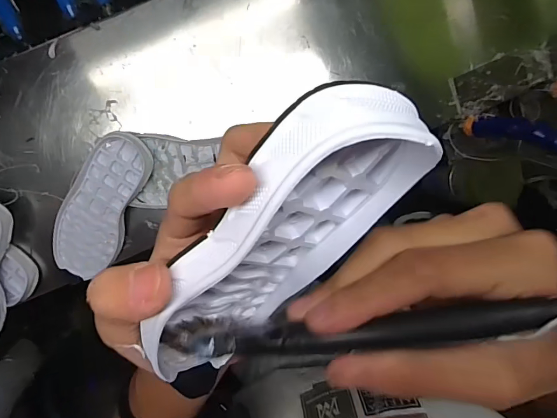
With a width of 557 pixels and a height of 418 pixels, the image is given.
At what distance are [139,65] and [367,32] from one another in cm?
24.9

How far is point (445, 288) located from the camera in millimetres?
138

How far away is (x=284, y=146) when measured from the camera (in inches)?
4.49

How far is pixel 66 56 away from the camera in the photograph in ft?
1.305

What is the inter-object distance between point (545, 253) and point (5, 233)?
0.456 meters

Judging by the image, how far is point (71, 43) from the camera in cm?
39.7

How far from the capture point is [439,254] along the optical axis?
142 mm

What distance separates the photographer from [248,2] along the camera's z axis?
0.408 metres

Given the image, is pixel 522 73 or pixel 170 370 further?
pixel 522 73

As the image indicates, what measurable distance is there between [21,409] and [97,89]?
650 millimetres

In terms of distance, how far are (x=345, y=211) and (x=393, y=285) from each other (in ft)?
0.112

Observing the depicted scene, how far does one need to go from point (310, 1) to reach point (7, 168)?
0.376 meters

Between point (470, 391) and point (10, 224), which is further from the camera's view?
point (10, 224)

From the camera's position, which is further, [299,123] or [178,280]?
[178,280]

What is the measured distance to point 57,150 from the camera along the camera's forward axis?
412mm

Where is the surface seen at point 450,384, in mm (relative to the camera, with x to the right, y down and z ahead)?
(63, 65, 144)

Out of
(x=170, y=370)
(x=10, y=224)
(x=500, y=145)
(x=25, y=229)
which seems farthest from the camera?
(x=500, y=145)

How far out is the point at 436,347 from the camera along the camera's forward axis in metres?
0.146

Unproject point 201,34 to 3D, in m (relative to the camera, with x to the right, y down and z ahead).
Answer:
(-0.083, -0.186, 0.408)

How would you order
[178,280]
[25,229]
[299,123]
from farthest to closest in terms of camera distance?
[25,229] → [178,280] → [299,123]

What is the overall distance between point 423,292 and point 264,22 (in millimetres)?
364

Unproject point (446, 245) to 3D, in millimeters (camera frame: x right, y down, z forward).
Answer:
(64, 14, 149)

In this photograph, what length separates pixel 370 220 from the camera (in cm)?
14.8
